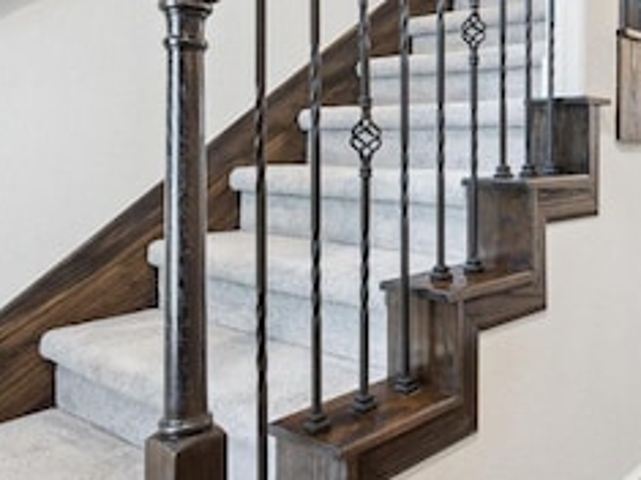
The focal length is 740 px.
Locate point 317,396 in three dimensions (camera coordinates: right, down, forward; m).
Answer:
(0.01, 0.24, 1.26)

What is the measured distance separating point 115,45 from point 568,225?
1.32 meters

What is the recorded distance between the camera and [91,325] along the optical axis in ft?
7.06

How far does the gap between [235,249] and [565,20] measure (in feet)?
3.49

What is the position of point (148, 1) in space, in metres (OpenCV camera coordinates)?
(-0.45, -0.67, 2.22)

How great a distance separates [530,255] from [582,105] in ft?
1.31

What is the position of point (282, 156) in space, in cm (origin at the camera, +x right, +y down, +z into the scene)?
(-10, -29, 263)

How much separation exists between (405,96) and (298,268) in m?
0.57

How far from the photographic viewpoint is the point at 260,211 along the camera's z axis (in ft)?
3.55

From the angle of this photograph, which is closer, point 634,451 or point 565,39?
point 565,39

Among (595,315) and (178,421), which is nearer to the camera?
(178,421)

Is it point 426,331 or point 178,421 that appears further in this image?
point 426,331

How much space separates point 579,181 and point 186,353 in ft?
3.21

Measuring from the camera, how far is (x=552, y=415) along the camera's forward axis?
1.63 m

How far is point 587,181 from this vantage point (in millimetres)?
1629

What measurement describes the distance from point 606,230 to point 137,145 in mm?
1315

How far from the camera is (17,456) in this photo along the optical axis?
184cm

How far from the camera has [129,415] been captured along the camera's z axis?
1.84 meters

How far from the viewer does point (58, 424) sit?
2.02 metres

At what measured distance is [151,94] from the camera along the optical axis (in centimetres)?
227

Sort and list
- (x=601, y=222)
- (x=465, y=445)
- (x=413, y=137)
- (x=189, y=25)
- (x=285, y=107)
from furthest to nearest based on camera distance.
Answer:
(x=285, y=107)
(x=413, y=137)
(x=601, y=222)
(x=465, y=445)
(x=189, y=25)

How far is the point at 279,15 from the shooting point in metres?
2.55

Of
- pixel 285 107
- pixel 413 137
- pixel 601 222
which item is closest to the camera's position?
pixel 601 222
